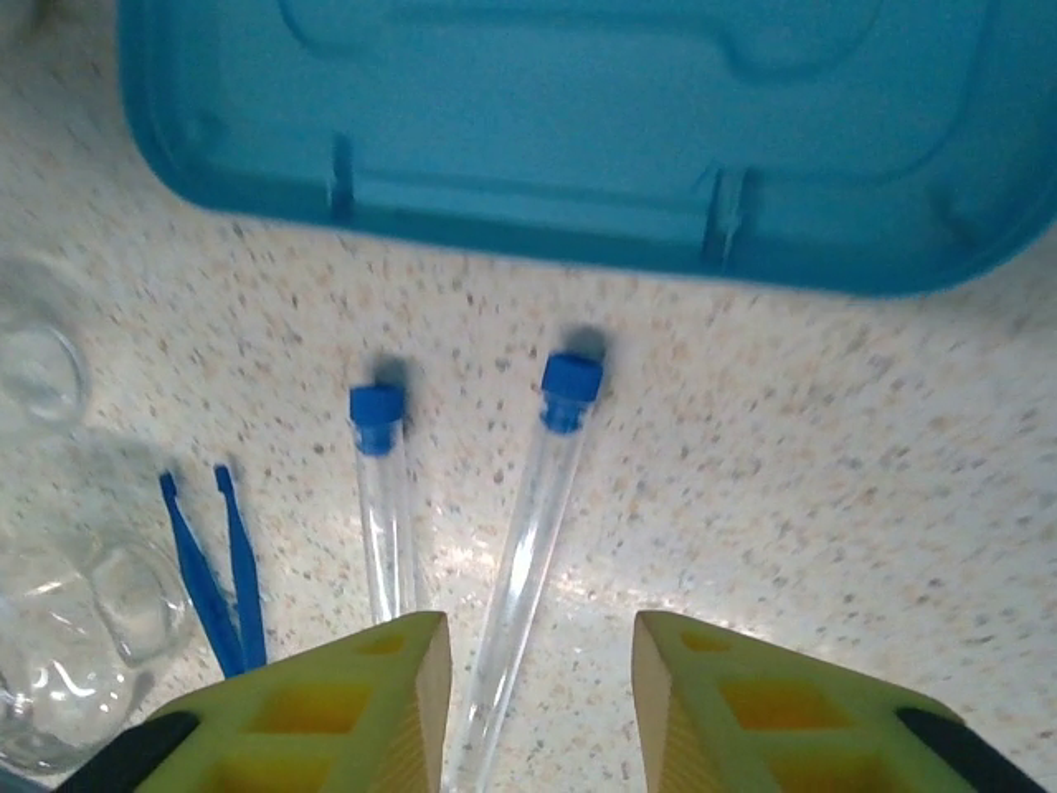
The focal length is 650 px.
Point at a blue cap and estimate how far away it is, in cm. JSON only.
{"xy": [570, 375], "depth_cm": 17.2}
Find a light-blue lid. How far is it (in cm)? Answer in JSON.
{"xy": [853, 144], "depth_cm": 14.8}
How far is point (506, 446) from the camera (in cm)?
19.2
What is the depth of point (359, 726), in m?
0.06
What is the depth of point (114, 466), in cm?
23.9
